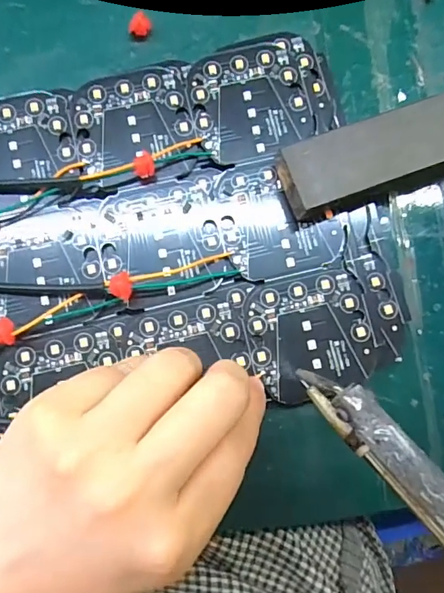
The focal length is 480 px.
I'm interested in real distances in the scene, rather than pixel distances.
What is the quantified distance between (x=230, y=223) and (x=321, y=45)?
103 millimetres

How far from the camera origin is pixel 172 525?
0.136m

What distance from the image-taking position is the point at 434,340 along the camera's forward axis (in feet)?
0.728

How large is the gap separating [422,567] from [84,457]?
0.980m

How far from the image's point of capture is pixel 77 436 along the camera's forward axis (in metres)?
0.140

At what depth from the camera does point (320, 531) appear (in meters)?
0.341

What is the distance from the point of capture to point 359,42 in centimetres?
23.4

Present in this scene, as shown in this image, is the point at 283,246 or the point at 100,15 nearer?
the point at 283,246

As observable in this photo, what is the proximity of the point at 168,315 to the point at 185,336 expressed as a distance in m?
0.012

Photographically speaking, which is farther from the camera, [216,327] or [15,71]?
[15,71]

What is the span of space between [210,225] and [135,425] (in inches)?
4.00

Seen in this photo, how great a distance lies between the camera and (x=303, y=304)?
0.690ft

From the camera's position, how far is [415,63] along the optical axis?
23.6 cm

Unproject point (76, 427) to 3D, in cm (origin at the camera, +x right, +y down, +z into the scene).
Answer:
(-4.3, 3.9, 14.1)

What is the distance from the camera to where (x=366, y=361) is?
20.8 cm

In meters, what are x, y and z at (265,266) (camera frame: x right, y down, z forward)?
(0.019, -0.013, 0.212)

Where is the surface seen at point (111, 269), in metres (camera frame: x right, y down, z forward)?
(-0.049, -0.012, 0.209)

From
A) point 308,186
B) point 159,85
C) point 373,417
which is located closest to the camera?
point 373,417

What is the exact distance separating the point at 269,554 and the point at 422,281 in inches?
8.26

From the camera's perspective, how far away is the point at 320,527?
34.3 cm

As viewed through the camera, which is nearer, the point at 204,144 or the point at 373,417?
the point at 373,417

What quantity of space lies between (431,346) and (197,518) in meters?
0.138

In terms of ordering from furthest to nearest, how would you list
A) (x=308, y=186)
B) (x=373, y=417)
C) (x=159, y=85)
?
(x=159, y=85)
(x=308, y=186)
(x=373, y=417)
